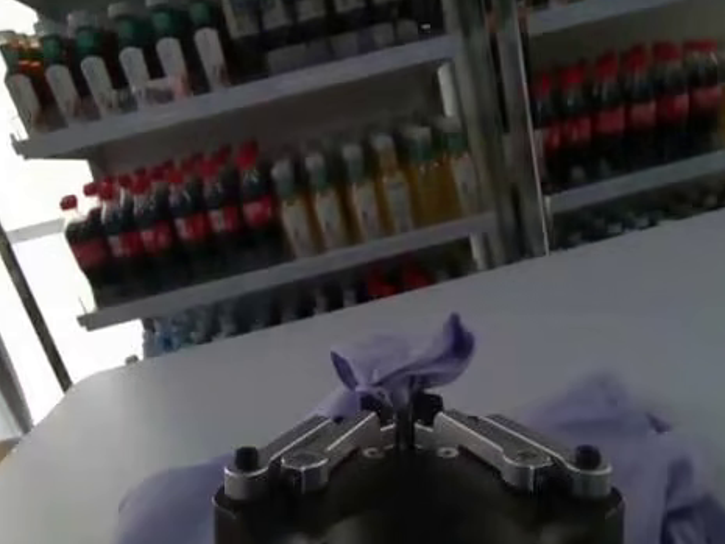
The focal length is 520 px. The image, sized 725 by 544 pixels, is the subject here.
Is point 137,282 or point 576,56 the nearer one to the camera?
point 137,282

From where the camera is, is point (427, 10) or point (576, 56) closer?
point (427, 10)

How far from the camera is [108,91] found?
3.273 ft

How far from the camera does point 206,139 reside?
4.357 feet

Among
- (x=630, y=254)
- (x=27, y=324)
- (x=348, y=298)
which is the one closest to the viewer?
(x=630, y=254)

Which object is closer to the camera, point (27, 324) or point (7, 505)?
point (7, 505)

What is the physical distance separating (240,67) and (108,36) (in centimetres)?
25.7

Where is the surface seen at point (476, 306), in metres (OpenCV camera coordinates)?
(0.112, 0.034, 0.504)

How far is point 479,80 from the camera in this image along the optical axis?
38.67 inches

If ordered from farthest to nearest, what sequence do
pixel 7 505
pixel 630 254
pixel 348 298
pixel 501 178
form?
1. pixel 348 298
2. pixel 501 178
3. pixel 630 254
4. pixel 7 505

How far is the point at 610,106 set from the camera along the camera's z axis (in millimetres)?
1061

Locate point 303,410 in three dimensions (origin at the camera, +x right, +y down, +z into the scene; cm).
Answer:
(-4.6, 10.9, 40.3)

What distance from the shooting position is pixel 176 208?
3.424 feet

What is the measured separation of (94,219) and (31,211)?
68.4 centimetres

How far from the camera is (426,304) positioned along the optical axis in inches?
21.08

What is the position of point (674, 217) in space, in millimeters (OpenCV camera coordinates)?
(757, -132, 1233)

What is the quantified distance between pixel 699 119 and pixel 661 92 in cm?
10.6

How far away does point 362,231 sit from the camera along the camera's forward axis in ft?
3.559

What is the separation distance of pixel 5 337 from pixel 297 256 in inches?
51.96

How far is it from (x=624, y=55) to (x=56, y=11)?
1.363 meters

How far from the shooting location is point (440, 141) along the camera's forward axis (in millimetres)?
1076

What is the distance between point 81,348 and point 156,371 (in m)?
1.340

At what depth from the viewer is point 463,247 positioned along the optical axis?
1.325 meters
